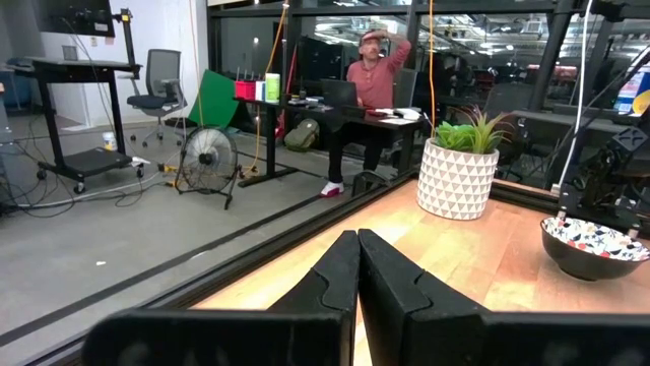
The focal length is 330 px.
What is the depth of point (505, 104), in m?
2.73
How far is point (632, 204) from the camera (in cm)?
63.0
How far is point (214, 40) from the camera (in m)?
4.11
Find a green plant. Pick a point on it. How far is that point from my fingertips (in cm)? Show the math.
Where the fingertips would meet: at (358, 244), depth ≈ 11.0 cm
Green plant: at (474, 137), depth ≈ 58.3 cm
Forward = object depth − fingertip depth = 58.3 − 11.0 = 47.3 cm
Right of the fingertips ≈ 25.1 cm
Down from the fingertips ≈ -10.7 cm
Distance = √(forward² + right² + down²) = √(47.3² + 25.1² + (-10.7)²) = 54.6 cm
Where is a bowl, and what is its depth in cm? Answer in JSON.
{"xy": [599, 258], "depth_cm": 39.8}
